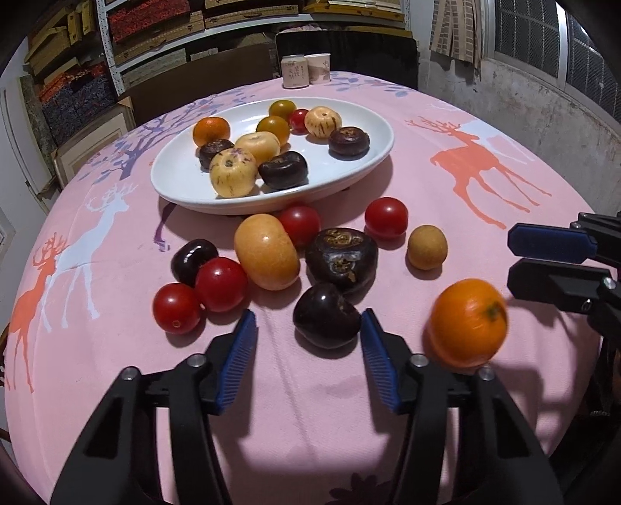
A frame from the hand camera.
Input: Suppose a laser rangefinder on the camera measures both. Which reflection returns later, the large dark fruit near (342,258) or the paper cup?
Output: The paper cup.
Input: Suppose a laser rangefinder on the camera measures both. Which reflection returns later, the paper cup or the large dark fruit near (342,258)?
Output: The paper cup.
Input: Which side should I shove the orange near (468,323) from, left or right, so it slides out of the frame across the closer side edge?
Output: Left.
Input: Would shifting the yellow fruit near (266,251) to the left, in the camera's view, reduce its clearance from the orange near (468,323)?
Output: No.
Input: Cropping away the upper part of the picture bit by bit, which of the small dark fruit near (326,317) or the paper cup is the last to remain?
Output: The small dark fruit.
